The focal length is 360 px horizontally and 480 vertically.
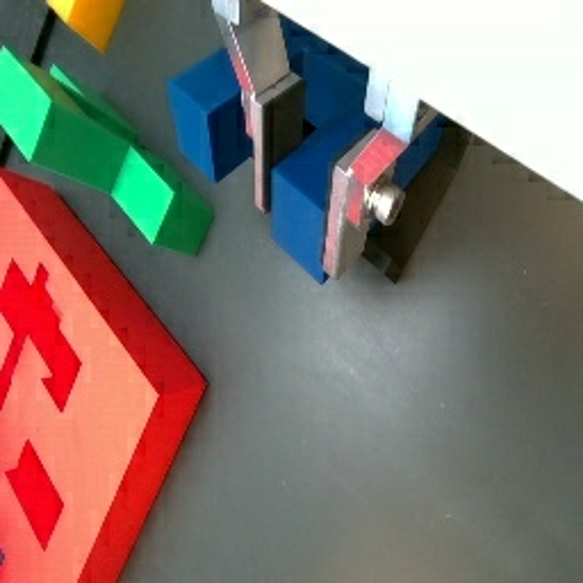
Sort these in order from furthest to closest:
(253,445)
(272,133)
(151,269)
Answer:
(151,269), (253,445), (272,133)

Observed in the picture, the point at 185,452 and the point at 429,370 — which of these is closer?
the point at 429,370

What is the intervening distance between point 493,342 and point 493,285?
23mm

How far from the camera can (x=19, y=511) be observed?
261 millimetres

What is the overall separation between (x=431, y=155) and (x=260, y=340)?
13.7 cm

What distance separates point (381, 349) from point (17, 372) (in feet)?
0.934

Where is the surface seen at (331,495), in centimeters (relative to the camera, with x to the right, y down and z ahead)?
(2.9, 9.5, 22.3)

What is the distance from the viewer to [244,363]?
0.827 feet

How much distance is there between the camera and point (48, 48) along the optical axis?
1.181 ft

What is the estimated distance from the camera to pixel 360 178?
11.0 centimetres

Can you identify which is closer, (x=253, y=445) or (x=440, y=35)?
(x=440, y=35)

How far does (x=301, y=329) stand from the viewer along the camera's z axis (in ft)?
0.775

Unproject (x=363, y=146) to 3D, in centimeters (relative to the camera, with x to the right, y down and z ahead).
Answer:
(2.6, -3.6, 11.6)

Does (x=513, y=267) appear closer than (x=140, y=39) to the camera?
Yes

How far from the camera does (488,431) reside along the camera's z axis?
0.626ft

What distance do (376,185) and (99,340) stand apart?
202 mm

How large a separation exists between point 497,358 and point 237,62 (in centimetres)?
17.1

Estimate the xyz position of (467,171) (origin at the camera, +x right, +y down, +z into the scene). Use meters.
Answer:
(0.104, -0.052, 0.201)

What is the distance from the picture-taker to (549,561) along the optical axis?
177 mm

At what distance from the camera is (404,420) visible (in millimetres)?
208

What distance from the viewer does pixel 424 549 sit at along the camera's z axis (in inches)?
7.88

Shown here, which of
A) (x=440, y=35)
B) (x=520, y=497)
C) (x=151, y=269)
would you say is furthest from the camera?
(x=151, y=269)

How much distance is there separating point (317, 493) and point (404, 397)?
7.2 cm
